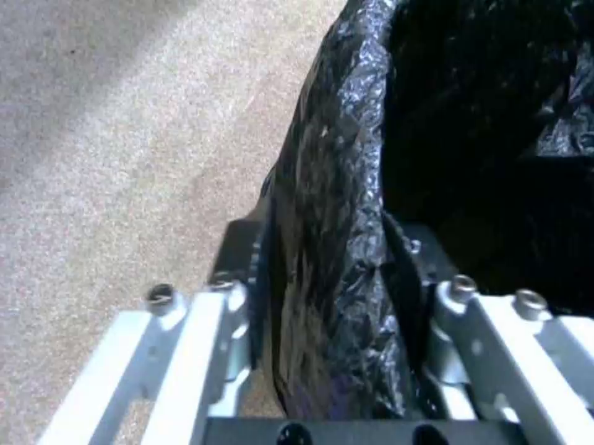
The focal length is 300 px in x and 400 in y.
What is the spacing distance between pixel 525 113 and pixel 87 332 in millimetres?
366

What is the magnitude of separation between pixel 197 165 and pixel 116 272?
0.12m

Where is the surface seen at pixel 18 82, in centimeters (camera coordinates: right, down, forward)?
(-28.8, -10.7, 30.6)

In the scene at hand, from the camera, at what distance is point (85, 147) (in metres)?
0.31

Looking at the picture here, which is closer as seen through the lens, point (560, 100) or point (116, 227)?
point (560, 100)

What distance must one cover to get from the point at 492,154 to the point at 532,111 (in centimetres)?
2.8

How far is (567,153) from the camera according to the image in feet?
0.60

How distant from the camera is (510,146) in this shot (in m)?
0.20

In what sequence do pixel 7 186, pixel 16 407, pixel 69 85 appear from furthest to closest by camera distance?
1. pixel 69 85
2. pixel 7 186
3. pixel 16 407

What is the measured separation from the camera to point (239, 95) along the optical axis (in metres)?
0.38

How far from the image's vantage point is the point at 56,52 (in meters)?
0.33

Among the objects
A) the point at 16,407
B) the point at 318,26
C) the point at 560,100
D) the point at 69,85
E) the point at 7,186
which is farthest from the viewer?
the point at 318,26

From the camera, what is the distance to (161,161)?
0.33 metres

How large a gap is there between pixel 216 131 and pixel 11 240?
20.8 centimetres

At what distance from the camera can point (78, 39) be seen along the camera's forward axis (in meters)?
0.34

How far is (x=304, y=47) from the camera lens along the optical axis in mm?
424

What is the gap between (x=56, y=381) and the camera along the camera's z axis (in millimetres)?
257

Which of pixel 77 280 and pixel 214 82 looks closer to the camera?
pixel 77 280

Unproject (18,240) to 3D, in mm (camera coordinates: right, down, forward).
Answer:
(-258, 13, 273)

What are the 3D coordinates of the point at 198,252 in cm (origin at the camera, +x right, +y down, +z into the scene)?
(-10.5, 2.5, 31.6)

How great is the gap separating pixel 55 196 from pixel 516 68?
382 mm

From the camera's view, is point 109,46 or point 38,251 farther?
point 109,46

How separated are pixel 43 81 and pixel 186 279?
219mm
